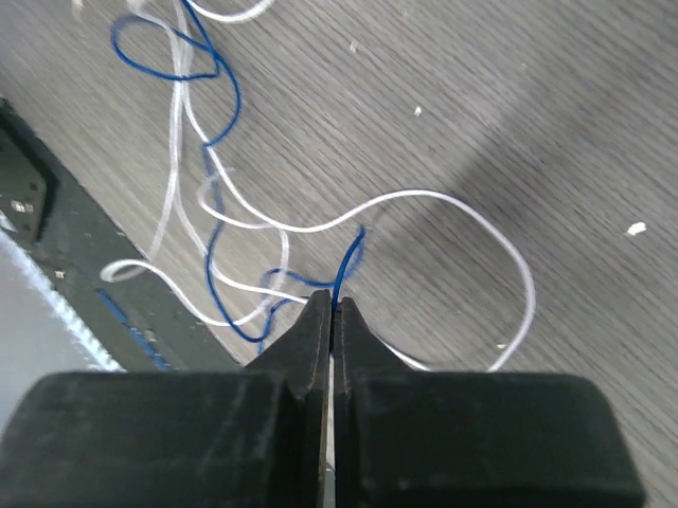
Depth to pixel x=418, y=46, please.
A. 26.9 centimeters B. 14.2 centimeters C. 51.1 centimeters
B
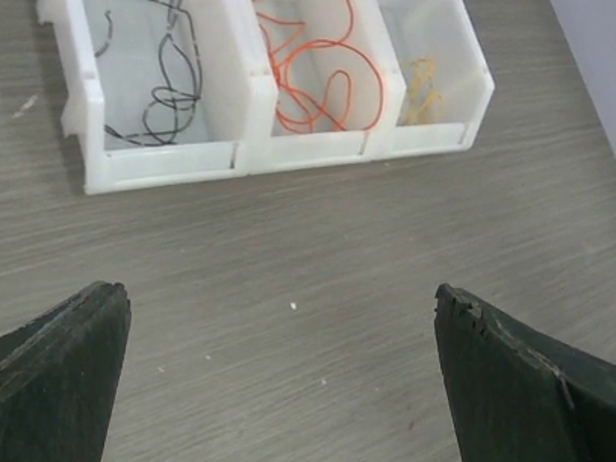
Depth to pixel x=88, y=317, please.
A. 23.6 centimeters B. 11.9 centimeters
B
